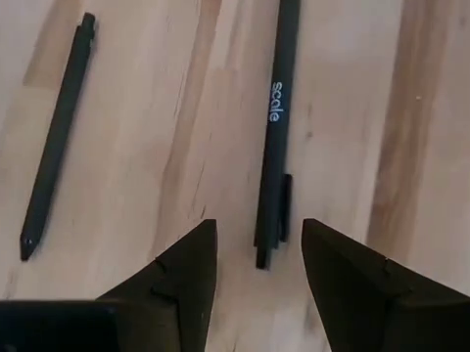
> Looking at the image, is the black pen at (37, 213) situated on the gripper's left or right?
left
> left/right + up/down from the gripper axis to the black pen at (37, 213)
left by 12.2 cm, down by 2.6 cm
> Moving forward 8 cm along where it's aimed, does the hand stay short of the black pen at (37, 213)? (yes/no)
no
